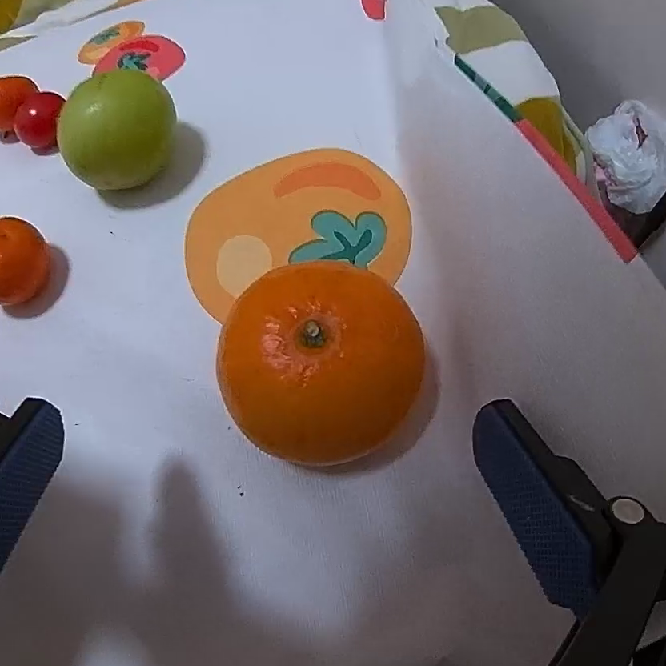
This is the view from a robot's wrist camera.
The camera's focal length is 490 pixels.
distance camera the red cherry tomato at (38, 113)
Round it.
0.23 metres
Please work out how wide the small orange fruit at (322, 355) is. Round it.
0.06 metres
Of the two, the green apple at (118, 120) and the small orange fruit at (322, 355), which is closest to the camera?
The small orange fruit
